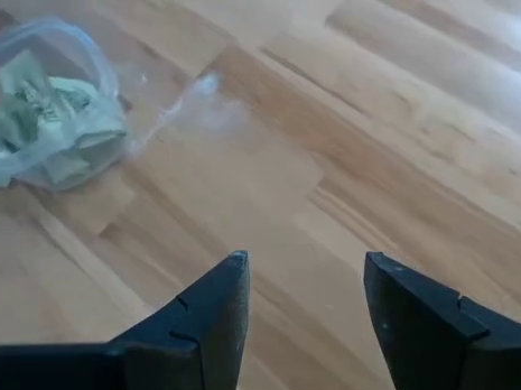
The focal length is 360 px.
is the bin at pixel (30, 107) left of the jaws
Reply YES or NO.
YES

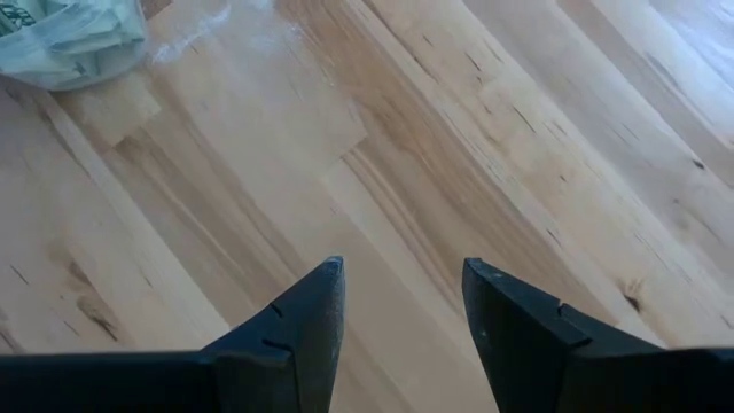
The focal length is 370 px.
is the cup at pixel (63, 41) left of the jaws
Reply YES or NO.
YES

